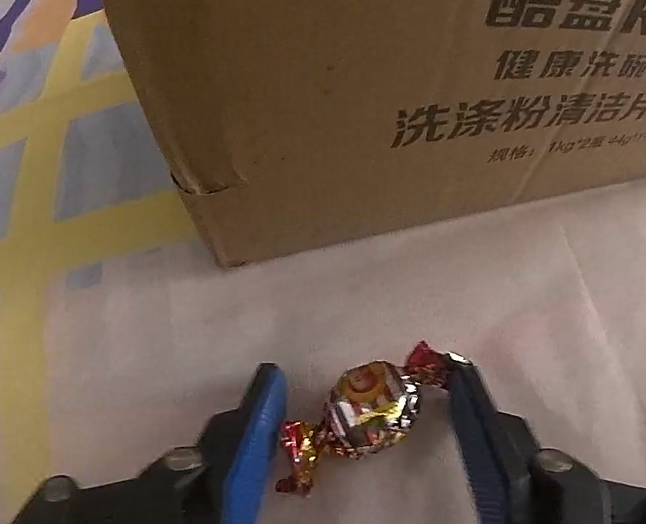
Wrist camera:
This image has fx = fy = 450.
Tell me: the cardboard box located at [445, 10] or the small candy located at [368, 411], which is nearer the camera? -> Should be the cardboard box.
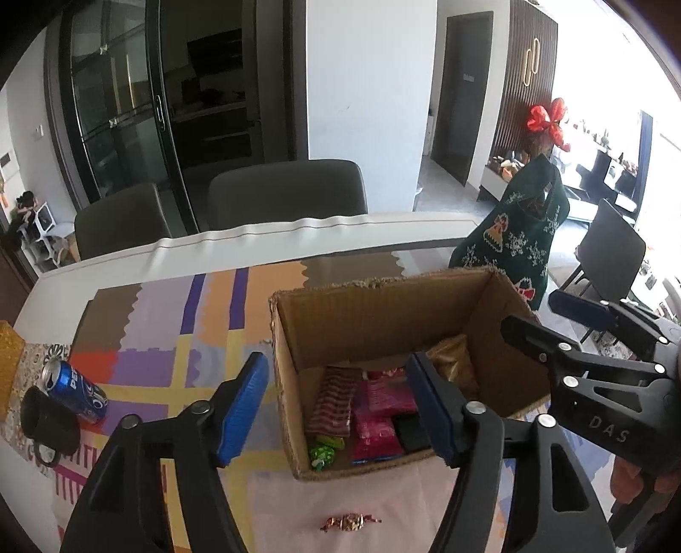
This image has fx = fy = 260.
Tell me: the dark red striped packet located at [332, 402] or the table located at [179, 306], which is nearer the camera? -> Should be the dark red striped packet.
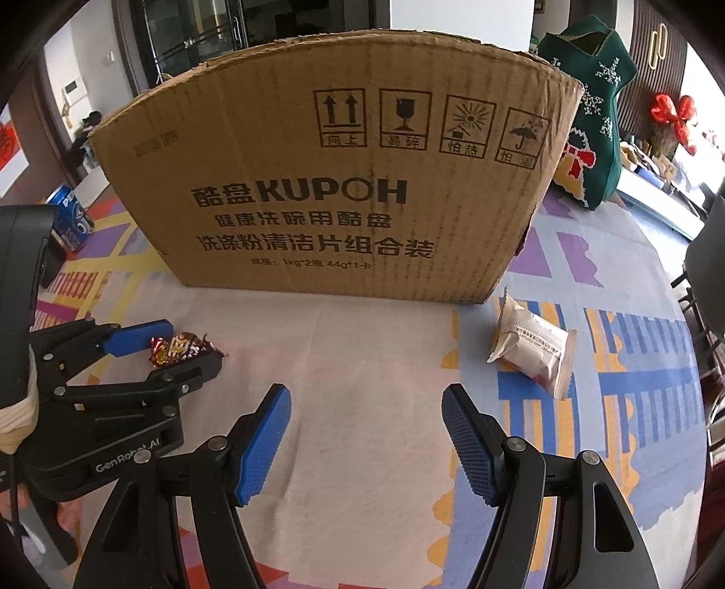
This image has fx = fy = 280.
Tell me: the white snack packet located at [535, 346] or point [469, 192], which is nearer the camera? -> Should be point [469, 192].
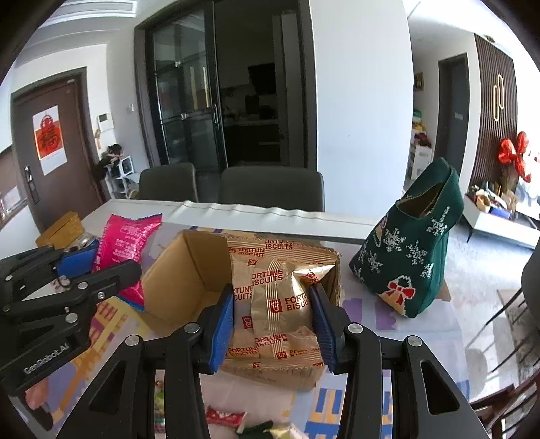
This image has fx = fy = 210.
Tell me: the green knitted bag located at [411, 256] or point [409, 85], which is nearer the camera? -> Should be the green knitted bag located at [411, 256].
